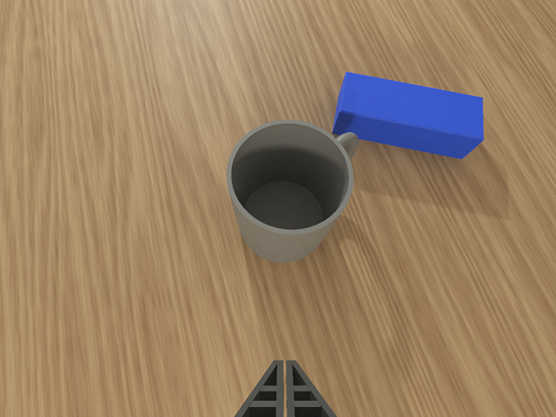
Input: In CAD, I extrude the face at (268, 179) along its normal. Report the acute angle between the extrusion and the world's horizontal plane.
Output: 3 degrees
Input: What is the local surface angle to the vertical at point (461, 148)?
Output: 0 degrees
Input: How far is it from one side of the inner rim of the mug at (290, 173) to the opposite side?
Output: 7 cm
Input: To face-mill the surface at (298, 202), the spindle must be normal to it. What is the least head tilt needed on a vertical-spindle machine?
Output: 0 degrees
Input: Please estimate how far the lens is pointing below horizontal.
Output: 69 degrees
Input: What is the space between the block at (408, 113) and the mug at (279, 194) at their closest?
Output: 4 cm
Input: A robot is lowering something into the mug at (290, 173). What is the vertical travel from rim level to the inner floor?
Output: 8 cm
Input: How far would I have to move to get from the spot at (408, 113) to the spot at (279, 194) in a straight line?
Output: 13 cm
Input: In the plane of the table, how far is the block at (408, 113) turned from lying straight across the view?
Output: 11 degrees
